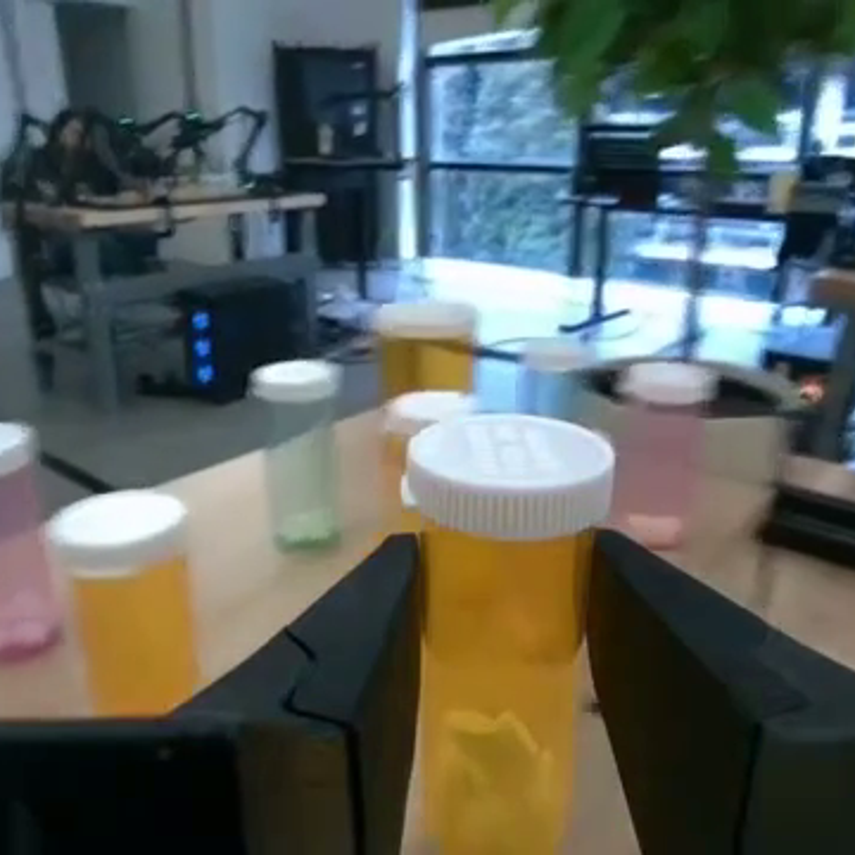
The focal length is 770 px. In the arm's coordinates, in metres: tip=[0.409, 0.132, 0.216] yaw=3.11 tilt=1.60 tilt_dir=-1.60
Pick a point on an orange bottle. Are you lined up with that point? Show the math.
Orange bottle: pixel (507, 604)
Where the gripper would land if lowered vertically: (499, 569)
Error right in the picture ≈ 0.000 m
Error up in the picture ≈ -0.010 m
Picture right, in the arm's axes = (cos(yaw), sin(yaw)) = (cos(3.11), sin(3.11)) = (-1.000, 0.032)
Picture up, in the arm's axes = (-sin(yaw), cos(yaw)) = (-0.032, -1.000)
Move = error right · picture right + error up · picture up = 0.000 · (-1.000, 0.032) + (-0.010) · (-0.032, -1.000) = (0.000, 0.010) m
New position = tip + move = (0.409, 0.132) + (0.000, 0.010) = (0.409, 0.142) m
Length of the move = √(0.000² + 0.010²) = 0.010 m
Lined up (within 0.02 m)? 0.010 < 0.02, so yes
